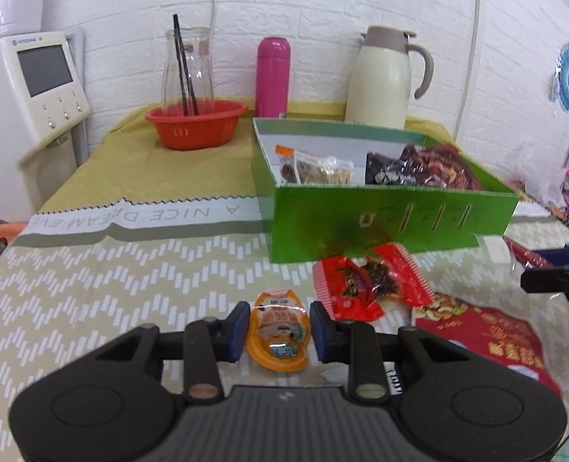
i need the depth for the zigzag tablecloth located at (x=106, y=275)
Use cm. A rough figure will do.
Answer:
20 centimetres.
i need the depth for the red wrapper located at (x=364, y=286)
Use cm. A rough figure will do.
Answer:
20 centimetres.
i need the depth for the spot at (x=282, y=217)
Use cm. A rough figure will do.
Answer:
20 centimetres.
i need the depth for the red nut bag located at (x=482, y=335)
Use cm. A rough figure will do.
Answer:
14 centimetres.
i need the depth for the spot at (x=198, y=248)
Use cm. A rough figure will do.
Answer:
24 centimetres.
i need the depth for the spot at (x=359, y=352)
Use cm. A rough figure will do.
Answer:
8 centimetres.
